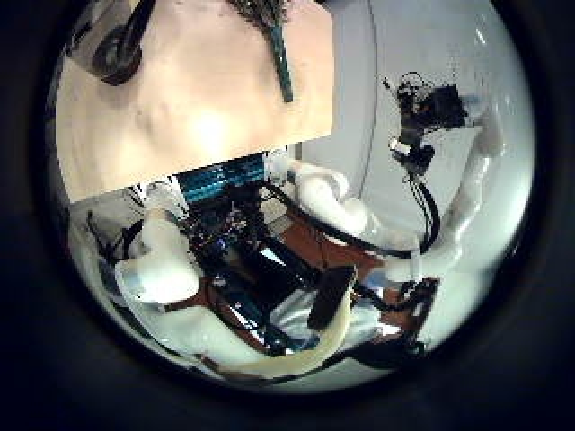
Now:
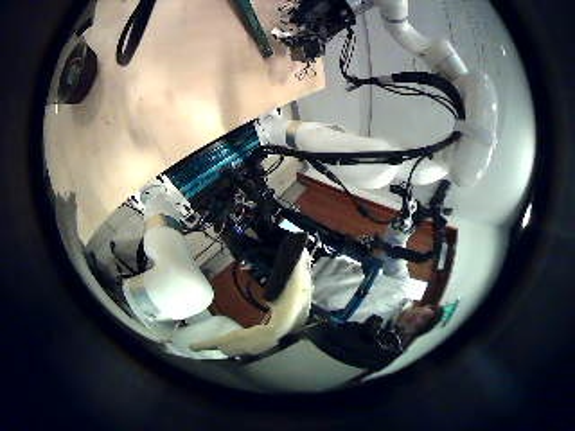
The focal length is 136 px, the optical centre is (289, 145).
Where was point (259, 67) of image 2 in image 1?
[279, 109]
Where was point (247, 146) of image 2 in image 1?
[252, 172]
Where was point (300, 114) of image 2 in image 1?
[303, 152]
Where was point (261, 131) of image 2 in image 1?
[267, 162]
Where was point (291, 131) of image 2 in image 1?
[293, 169]
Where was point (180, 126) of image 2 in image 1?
[203, 141]
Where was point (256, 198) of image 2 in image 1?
[248, 220]
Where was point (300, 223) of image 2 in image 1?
[282, 255]
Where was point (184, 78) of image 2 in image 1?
[217, 103]
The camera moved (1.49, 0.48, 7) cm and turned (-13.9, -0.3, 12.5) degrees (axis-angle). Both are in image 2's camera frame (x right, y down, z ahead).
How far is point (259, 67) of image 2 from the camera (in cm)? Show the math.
In image 1: (279, 109)
Lens distortion: too large to triangulate
Estimated depth ≈ 38.4 cm
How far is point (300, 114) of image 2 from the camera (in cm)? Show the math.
In image 1: (303, 152)
Lens distortion: small
With the camera's turn undone = (303, 152) rotated by (13.9, 0.3, -12.5) degrees = (302, 116)
Shift in x = 302 − 300 = 2 px, too small to triangulate
Estimated depth ≈ 153.2 cm
